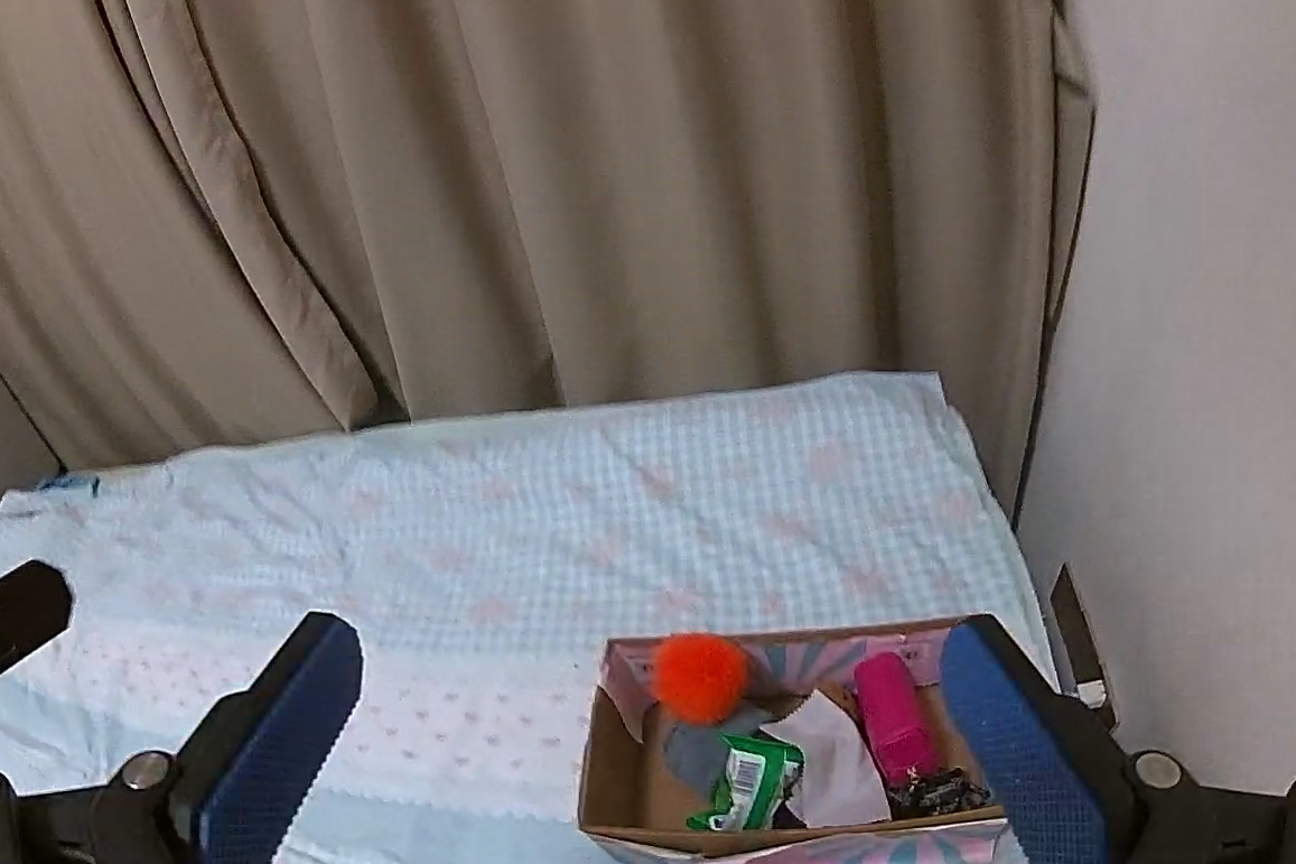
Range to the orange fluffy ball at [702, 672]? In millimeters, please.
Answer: Approx. 482 mm
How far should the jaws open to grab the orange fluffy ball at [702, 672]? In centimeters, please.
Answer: Approx. 7.0 cm
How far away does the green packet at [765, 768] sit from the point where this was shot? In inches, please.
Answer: Approx. 17.3 in
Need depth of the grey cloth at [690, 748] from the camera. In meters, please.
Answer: Approx. 0.483 m
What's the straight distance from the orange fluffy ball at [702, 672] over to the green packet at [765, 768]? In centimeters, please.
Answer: Approx. 8.6 cm
